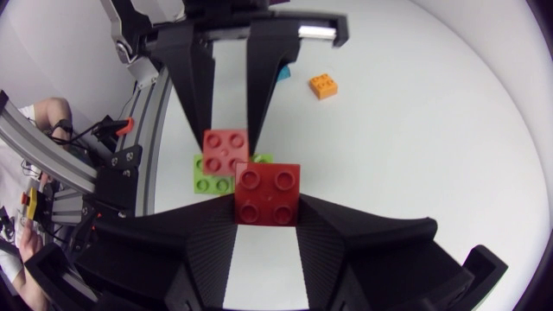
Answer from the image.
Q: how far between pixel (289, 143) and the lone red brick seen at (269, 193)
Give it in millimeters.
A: About 162 mm apart.
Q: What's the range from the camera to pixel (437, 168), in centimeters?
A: Close to 19.1 cm.
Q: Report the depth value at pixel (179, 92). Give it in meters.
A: It's about 0.114 m away.
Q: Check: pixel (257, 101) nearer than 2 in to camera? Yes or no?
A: No
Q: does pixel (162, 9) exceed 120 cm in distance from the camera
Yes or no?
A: Yes
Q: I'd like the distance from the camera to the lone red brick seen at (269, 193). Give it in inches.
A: Depth: 3.7 in.
